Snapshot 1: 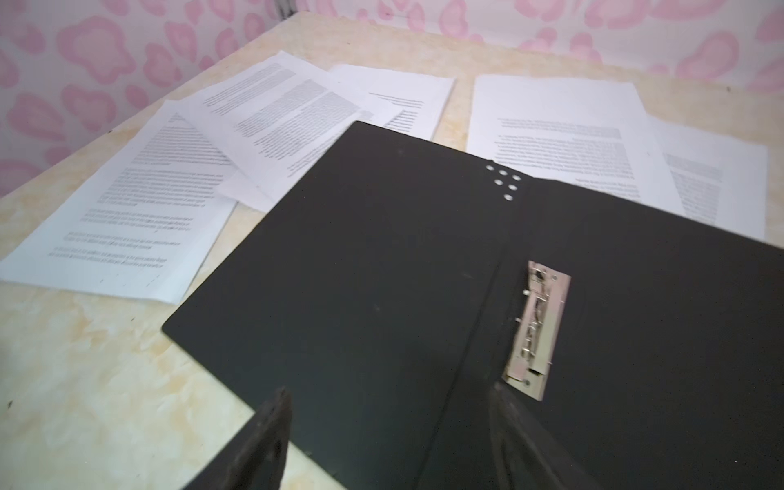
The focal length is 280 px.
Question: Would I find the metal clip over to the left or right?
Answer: Right

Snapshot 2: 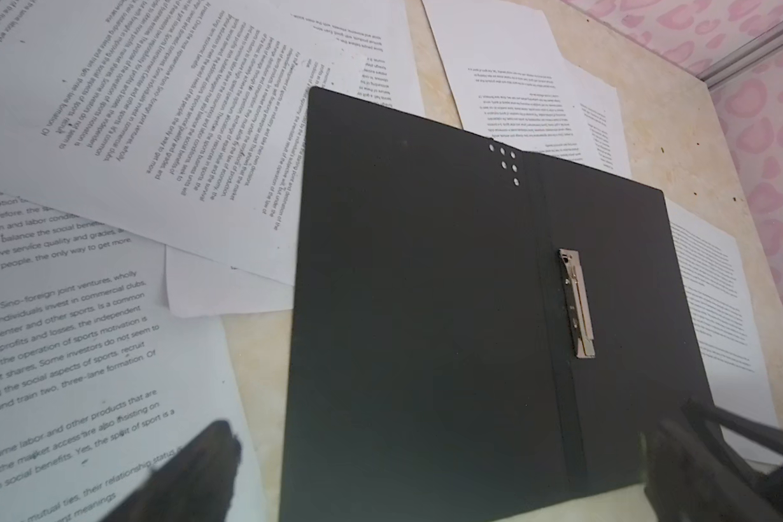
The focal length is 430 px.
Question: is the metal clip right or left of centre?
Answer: Right

